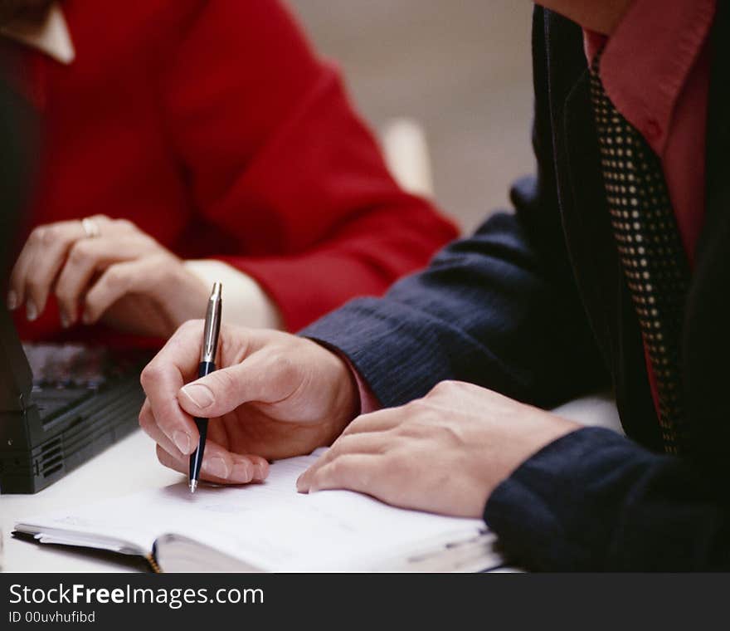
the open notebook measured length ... 11.2 in
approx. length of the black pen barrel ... 3.2 in
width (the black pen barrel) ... 0.3 in
